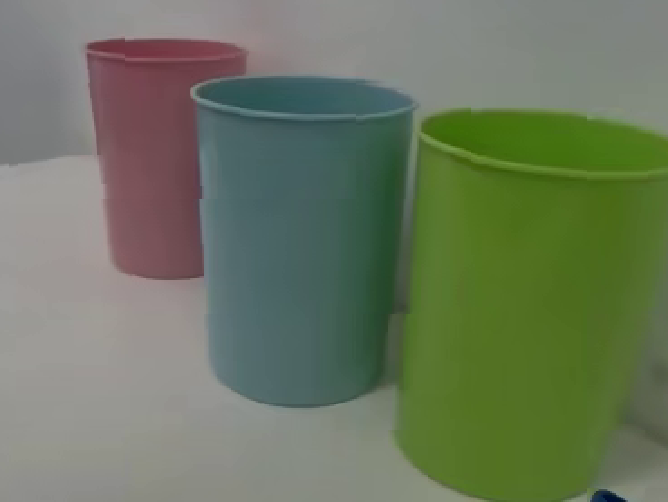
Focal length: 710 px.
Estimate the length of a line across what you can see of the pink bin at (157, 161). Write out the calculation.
True span ~ 27.2 cm
Edges: (166, 38), (166, 278)
Span in pixels = 278 - 38 = 240 px
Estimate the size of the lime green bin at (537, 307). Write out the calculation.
True span ~ 26.7 cm
Edges: (462, 492), (566, 112)
Span in pixels = sqrt((566 - 462)**2 + (492 - 112)**2) = 394 px
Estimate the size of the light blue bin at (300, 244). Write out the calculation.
True span ~ 26.9 cm
Edges: (303, 76), (303, 407)
Span in pixels = 407 - 76 = 331 px
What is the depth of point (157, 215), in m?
0.717
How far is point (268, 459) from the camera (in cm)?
49.0
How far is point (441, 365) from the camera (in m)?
0.442
